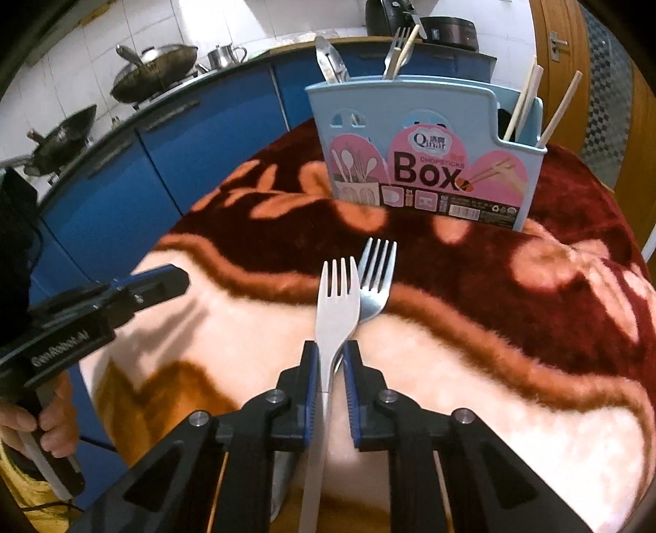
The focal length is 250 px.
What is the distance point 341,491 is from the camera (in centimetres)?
8.5

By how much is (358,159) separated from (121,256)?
72.4 centimetres

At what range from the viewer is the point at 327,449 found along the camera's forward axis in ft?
0.33

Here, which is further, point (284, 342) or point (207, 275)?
point (207, 275)

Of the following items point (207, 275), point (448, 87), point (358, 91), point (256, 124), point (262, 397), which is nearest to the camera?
point (262, 397)

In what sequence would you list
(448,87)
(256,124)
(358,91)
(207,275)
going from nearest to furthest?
(448,87) < (358,91) < (207,275) < (256,124)

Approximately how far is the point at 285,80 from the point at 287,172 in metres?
0.47

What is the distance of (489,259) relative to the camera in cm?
14.8

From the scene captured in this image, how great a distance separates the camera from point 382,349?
0.13 meters

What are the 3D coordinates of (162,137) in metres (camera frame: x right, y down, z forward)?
(-0.413, -0.366, 0.443)

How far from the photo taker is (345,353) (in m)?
0.11

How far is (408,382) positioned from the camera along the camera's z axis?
113mm

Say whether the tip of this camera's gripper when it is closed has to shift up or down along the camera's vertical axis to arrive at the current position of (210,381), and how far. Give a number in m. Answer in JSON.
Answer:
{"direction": "down", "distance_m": 0.023}

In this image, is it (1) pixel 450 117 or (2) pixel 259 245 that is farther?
(2) pixel 259 245

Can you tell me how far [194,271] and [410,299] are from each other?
18.2cm

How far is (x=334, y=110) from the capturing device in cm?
16.0

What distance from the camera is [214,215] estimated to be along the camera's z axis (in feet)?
0.85

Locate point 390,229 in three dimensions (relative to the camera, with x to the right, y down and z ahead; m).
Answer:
(0.047, -0.042, 0.185)

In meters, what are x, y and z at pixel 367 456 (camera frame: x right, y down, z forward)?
(0.018, 0.078, 0.094)

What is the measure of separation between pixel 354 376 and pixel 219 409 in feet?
0.28

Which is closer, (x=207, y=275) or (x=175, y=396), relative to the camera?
(x=175, y=396)

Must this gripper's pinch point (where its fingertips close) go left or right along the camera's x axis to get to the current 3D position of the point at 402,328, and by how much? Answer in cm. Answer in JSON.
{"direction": "right", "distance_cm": 4.0}

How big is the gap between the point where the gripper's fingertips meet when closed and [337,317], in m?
0.02

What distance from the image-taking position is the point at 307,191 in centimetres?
28.1

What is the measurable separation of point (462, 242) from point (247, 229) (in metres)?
0.18

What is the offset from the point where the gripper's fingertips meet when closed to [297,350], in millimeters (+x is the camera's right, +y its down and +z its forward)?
(-19, 1, 9)

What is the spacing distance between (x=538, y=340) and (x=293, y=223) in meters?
0.20
